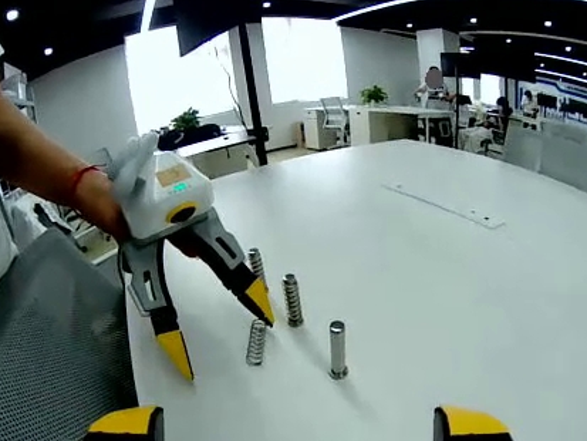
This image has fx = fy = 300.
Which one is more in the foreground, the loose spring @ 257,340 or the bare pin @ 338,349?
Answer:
The bare pin.
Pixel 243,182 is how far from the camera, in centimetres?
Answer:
84.2 cm.
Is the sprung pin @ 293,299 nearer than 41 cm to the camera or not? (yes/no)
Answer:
Yes.
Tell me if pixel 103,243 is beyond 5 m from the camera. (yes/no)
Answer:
No.
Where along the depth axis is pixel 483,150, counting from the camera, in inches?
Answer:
145.7 in.
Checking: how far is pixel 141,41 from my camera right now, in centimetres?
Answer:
360.7 cm.
